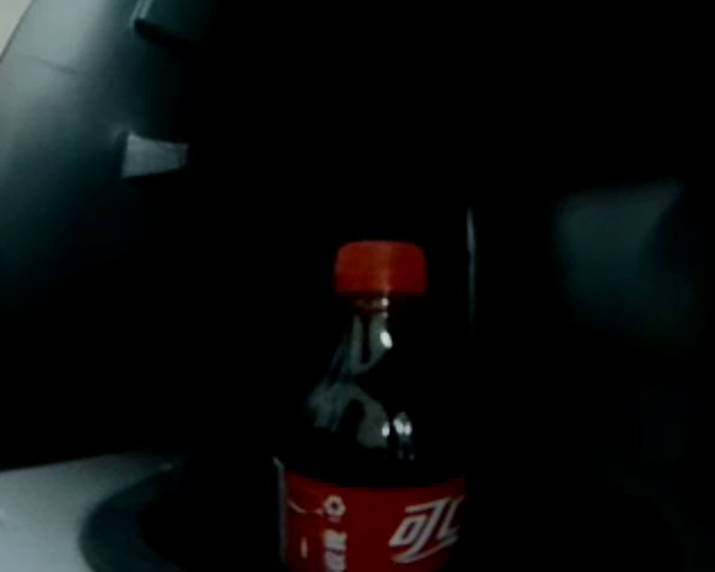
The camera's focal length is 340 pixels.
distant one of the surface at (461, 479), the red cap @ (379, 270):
red cap @ (379, 270)
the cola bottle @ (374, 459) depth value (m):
0.074
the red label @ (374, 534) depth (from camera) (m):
0.072
